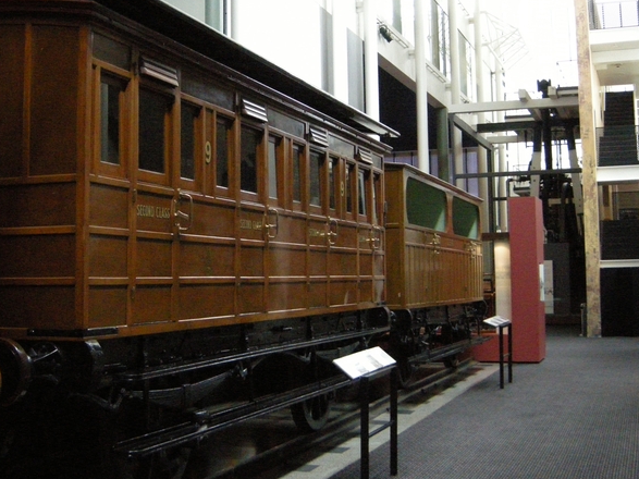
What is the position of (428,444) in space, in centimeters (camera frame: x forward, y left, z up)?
(852, -109, -205)

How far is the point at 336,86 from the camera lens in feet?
50.5

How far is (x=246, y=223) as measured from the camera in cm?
709

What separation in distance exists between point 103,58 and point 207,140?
4.31 ft

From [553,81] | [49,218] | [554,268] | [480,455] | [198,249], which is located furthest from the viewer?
[553,81]

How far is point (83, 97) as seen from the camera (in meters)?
5.22

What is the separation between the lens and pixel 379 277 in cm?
1050

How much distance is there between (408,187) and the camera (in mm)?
12515

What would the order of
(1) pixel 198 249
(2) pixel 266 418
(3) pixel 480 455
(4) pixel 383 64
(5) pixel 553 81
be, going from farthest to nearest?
(5) pixel 553 81 → (4) pixel 383 64 → (2) pixel 266 418 → (3) pixel 480 455 → (1) pixel 198 249

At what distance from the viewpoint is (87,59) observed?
5.26m

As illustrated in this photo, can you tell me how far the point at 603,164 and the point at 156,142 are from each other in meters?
20.4

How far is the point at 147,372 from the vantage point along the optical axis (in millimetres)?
5607

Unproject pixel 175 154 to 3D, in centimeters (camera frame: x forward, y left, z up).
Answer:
(608, 105, 62)

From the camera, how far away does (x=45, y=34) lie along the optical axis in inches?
210

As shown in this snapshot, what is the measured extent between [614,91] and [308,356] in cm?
2629

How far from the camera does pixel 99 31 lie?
17.6 ft

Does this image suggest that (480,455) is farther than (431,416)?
No

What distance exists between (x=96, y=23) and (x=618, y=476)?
17.8 ft

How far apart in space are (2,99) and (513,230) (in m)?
12.7

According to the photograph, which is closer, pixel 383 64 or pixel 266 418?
pixel 266 418

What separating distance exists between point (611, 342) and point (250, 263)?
643 inches

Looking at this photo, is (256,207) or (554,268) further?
(554,268)

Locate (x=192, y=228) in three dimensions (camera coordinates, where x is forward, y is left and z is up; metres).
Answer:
(6.23, 0.95, 0.09)
